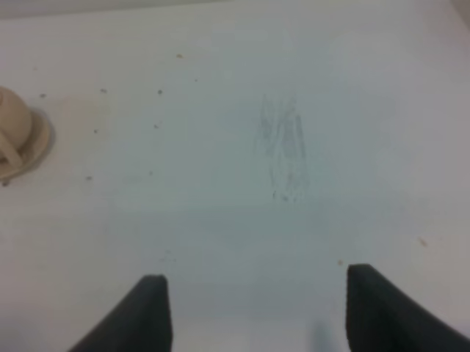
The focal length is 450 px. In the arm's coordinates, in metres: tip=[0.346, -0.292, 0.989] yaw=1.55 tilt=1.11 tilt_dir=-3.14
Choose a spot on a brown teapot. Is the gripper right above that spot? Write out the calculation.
Brown teapot: pixel (14, 124)
Going straight down, the gripper lands: below the picture
Gap right in the picture ≈ -0.196 m
Gap up in the picture ≈ 0.239 m
Picture right, in the arm's axes = (cos(yaw), sin(yaw)) = (cos(1.55), sin(1.55)) = (0.021, 1.000)
Picture up, in the arm's axes = (-sin(yaw), cos(yaw)) = (-1.000, 0.021)
Move = gap right · picture right + gap up · picture up = -0.196 · (0.021, 1.000) + 0.239 · (-1.000, 0.021) = (-0.243, -0.191) m
Target = tip + move = (0.346, -0.292) + (-0.243, -0.191) = (0.103, -0.483) m
Distance to move = √((-0.243)² + (-0.191)²) = 0.309 m
Lined up (within 0.02 m)? 0.309 ≥ 0.02, so no
